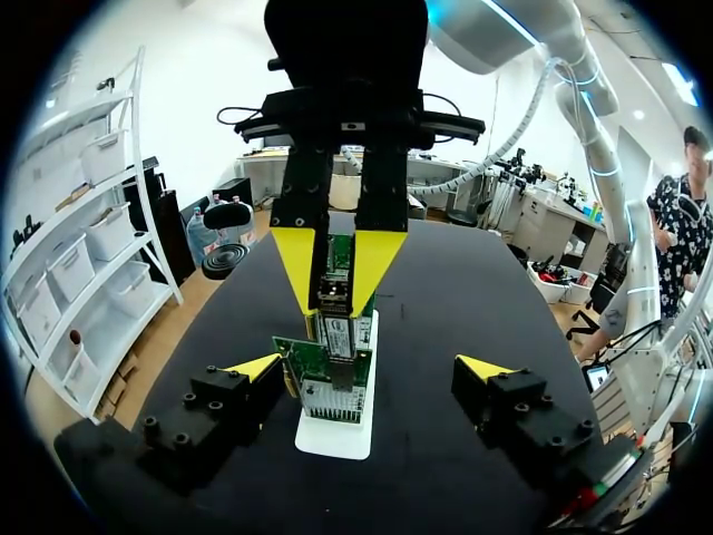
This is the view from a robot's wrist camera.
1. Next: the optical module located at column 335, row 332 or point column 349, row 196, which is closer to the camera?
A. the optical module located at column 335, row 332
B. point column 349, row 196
A. the optical module located at column 335, row 332
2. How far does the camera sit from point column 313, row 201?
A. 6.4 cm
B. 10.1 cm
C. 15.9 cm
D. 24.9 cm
B. 10.1 cm
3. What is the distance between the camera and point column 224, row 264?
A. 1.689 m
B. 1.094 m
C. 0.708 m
B. 1.094 m
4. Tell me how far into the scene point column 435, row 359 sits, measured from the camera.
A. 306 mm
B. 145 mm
A. 306 mm
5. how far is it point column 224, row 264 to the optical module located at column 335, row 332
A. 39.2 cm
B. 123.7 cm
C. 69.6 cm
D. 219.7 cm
B. 123.7 cm
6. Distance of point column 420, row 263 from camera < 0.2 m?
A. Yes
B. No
B. No
